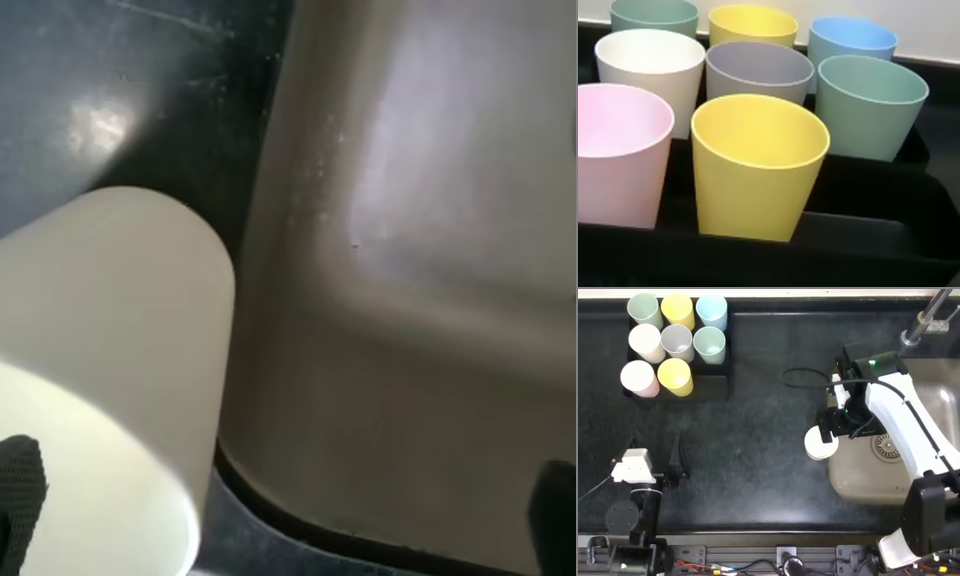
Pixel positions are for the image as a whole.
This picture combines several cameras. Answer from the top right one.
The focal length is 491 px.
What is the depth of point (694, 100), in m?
0.362
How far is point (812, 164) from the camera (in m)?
0.251
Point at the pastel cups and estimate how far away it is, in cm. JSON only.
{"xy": [758, 174], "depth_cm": 24.6}
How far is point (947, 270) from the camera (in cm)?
26.8
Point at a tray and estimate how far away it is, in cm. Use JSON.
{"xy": [744, 266], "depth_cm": 27.5}
